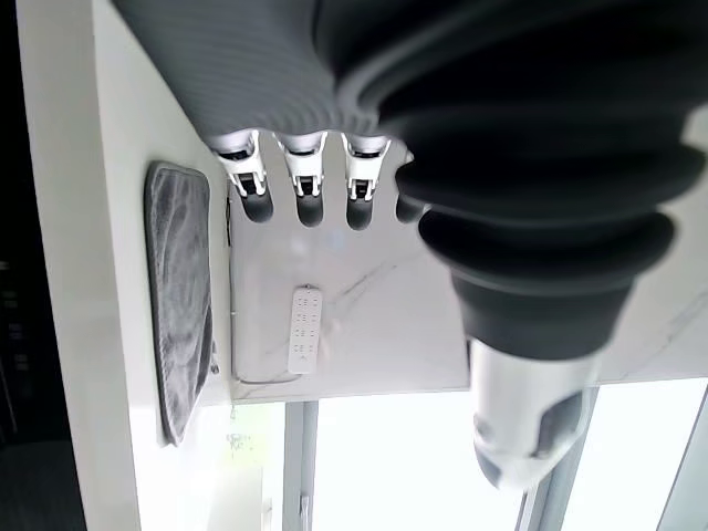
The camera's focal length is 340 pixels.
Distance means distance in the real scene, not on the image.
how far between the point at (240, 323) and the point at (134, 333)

Roughly 22.2 inches

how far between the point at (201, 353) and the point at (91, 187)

Roughly 11.7 inches

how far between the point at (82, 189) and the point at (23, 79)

Roughly 2.5 inches

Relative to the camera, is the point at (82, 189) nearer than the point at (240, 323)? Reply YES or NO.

YES

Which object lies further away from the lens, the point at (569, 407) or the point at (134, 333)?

The point at (134, 333)

